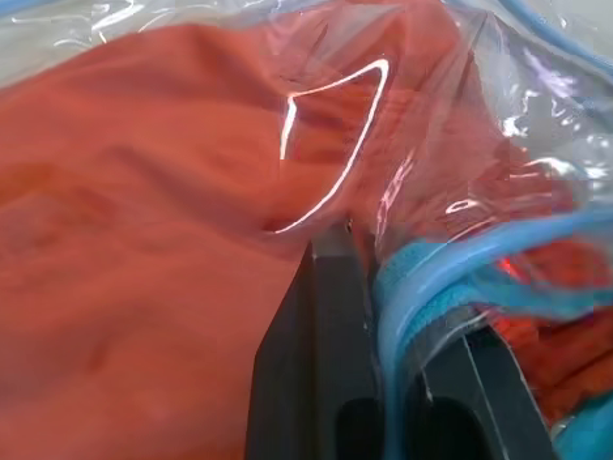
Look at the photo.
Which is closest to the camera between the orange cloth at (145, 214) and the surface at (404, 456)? Comparing the orange cloth at (145, 214) with the surface at (404, 456), the nearer to the camera is the surface at (404, 456).
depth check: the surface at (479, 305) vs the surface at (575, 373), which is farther Between the surface at (479, 305) and the surface at (575, 373), the one lying at greater depth is the surface at (575, 373).
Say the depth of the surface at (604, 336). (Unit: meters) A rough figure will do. The z-distance from the camera to the surface at (604, 336) is 0.12 meters.
